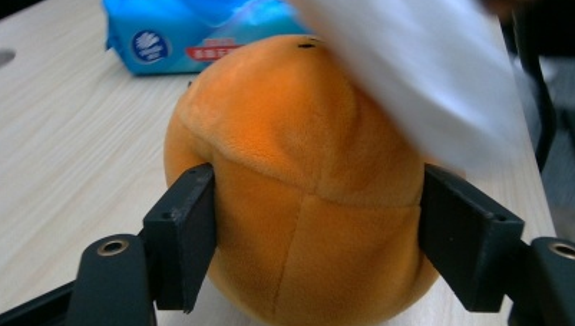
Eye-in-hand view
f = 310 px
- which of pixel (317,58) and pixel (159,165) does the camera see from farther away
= pixel (159,165)
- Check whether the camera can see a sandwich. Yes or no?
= No.
